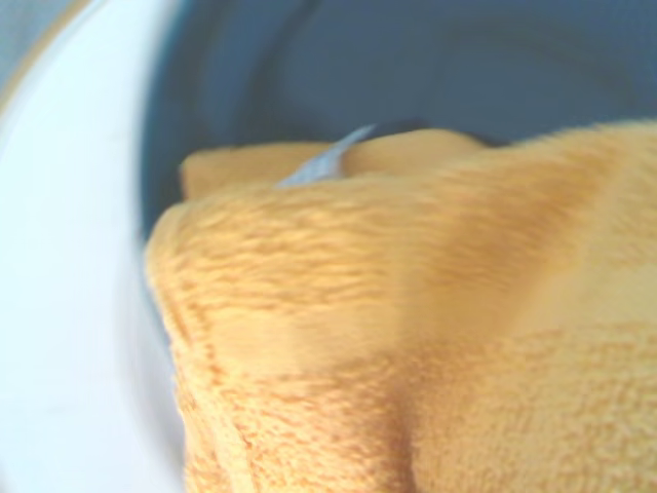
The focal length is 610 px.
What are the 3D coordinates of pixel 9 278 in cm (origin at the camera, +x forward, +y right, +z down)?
(18.1, -9.5, 0.8)

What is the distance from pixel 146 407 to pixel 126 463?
0.060ft

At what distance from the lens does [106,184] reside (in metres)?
0.182

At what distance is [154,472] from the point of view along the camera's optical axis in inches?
7.62

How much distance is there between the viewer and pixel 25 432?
0.610 feet

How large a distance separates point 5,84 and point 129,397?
98mm

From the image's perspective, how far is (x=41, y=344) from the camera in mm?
185

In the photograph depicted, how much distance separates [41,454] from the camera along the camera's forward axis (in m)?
0.187

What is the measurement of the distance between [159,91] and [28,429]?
10.8 centimetres

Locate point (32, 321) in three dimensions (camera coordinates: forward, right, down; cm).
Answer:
(18.3, -9.0, 2.1)

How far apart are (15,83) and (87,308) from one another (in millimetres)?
67

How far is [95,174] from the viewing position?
18.1 cm

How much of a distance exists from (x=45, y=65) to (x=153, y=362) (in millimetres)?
92

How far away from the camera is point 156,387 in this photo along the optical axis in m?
0.191

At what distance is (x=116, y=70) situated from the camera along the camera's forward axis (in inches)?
7.05

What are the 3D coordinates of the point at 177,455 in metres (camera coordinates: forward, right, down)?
(0.194, -0.050, 0.064)

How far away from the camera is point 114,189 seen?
0.600 feet

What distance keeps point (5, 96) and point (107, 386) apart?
89 millimetres
